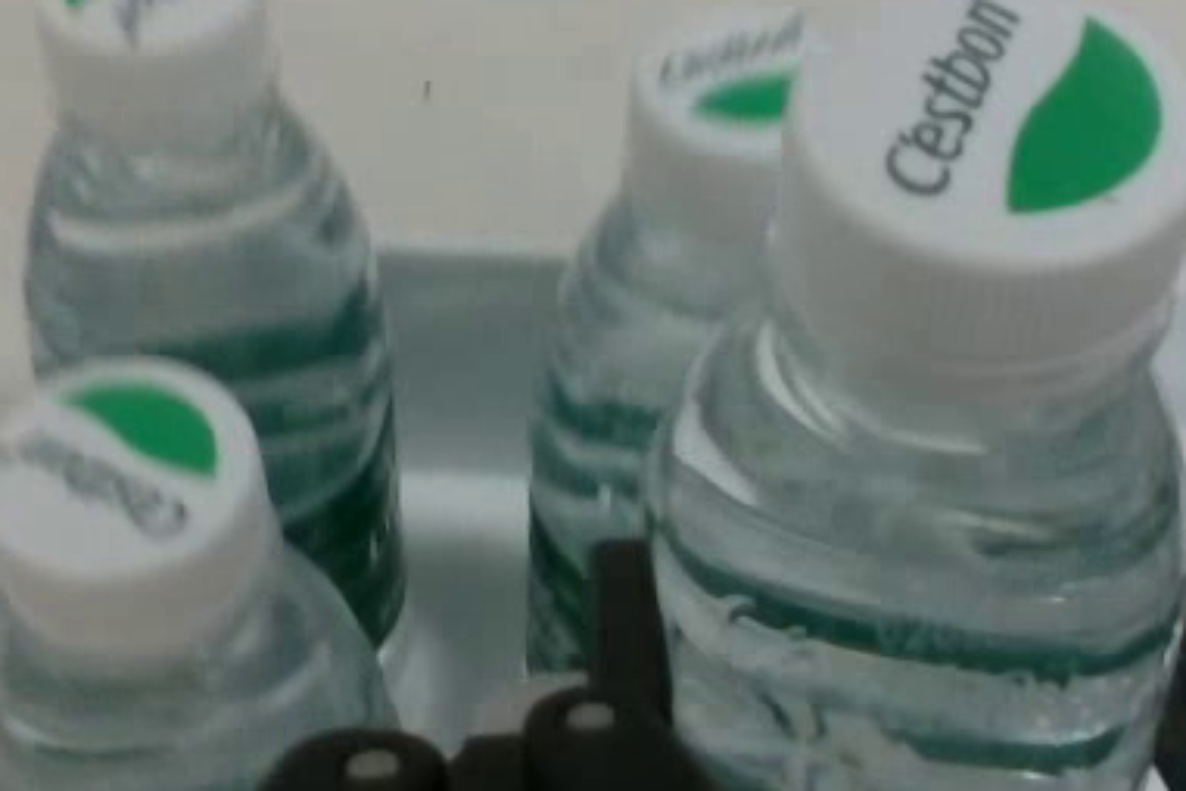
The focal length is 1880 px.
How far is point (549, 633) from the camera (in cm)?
34.3
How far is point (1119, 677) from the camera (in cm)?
16.7
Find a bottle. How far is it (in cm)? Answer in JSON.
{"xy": [661, 272], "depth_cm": 27.8}
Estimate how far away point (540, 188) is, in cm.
51.6
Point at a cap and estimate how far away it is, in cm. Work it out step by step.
Pixel: (150, 1)
Edges: (45, 50), (266, 11)
Size in pixels = sqrt((266 - 45)^2 + (50 - 11)^2) = 224 px
Actual size ≈ 3.1 cm
Distance = focal length * actual size / size in pixels = 1880 * 3.1 / 224 = 26.0 cm
